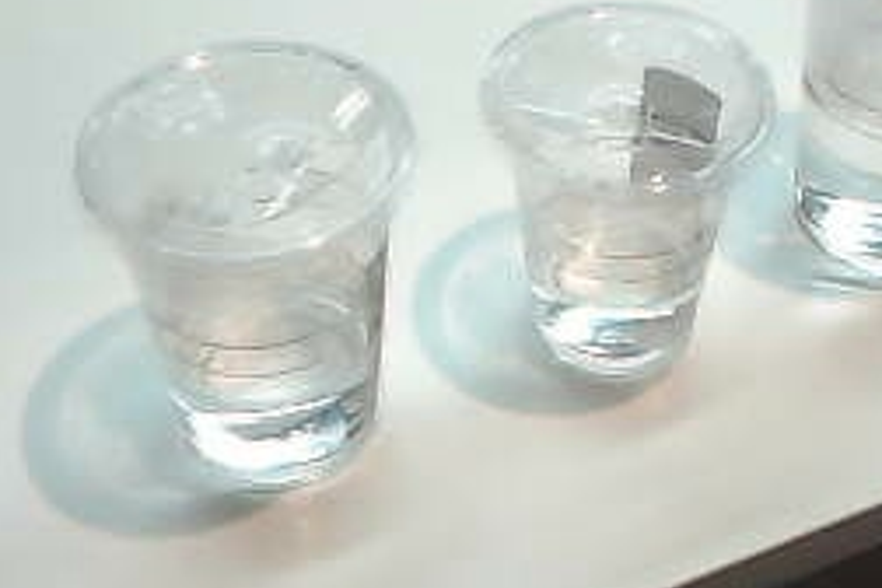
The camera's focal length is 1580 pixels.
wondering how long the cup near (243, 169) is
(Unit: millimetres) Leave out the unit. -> 138
